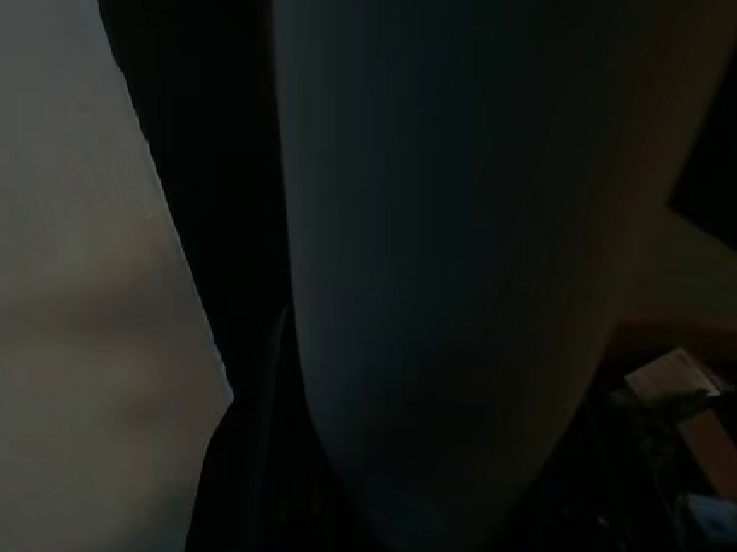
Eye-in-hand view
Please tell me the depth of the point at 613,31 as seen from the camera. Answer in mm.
43 millimeters.
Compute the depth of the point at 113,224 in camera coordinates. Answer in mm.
223 millimeters.
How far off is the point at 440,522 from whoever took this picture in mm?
72 millimeters.
